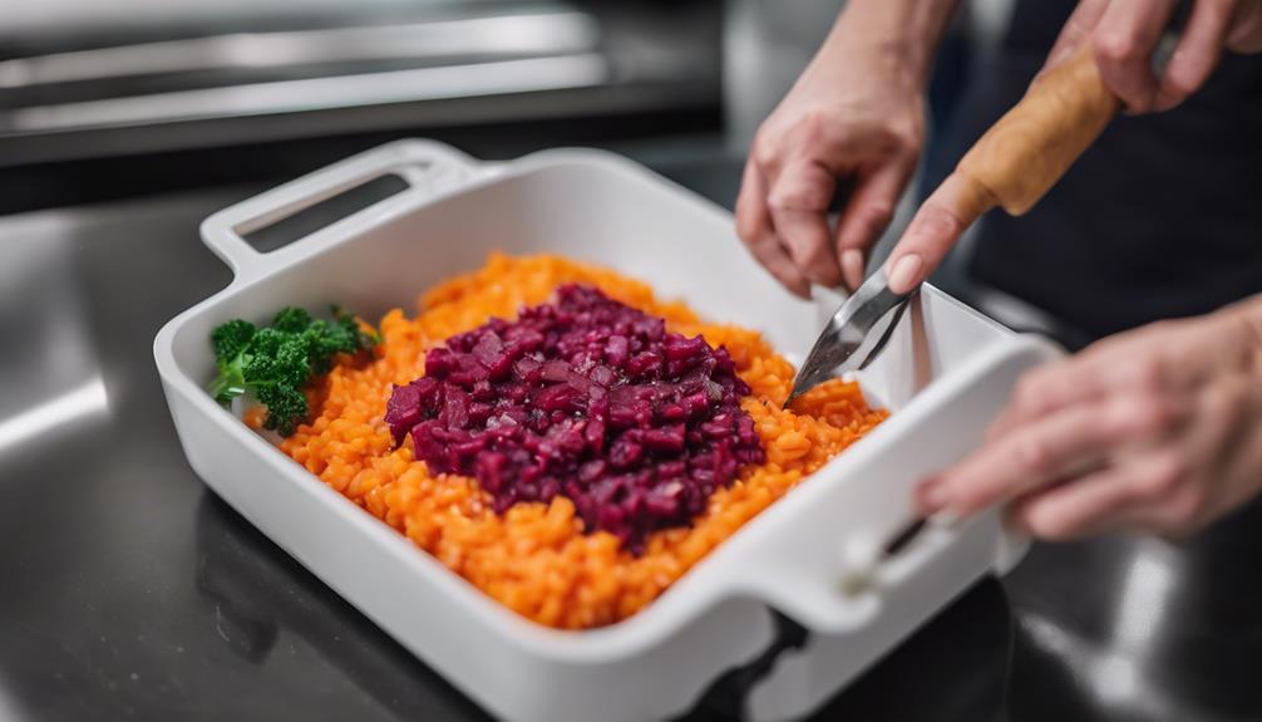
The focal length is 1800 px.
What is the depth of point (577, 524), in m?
0.537
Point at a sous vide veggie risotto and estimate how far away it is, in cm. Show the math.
Location: (546, 431)
Opposite edges: (217, 391), (873, 426)
Size in the image = √((873 - 217)² + (426 - 391)²) = 657 px
True size ≈ 21.1 cm
Distance = focal length × true size / size in the image = 1800 × 21.1 / 657 = 57.8 cm
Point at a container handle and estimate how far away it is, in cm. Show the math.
Location: (326, 186)
Opposite edges: (207, 244), (457, 151)
Size in the image = √((457 - 207)² + (244 - 151)²) = 267 px
True size ≈ 9.9 cm
Distance = focal length × true size / size in the image = 1800 × 9.9 / 267 = 66.7 cm
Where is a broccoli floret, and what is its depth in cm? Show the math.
Location: (281, 359)
Opposite edges: (210, 388), (371, 333)
Size in the image = √((371 - 210)² + (388 - 333)²) = 170 px
True size ≈ 5.7 cm
Distance = focal length × true size / size in the image = 1800 × 5.7 / 170 = 60.4 cm
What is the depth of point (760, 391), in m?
0.616
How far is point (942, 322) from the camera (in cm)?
60.5
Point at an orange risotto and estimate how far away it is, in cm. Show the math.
Location: (555, 531)
Opposite edges: (281, 446), (867, 431)
Size in the image = √((867 - 281)² + (446 - 431)²) = 586 px
True size ≈ 18.4 cm
Distance = focal length × true size / size in the image = 1800 × 18.4 / 586 = 56.5 cm
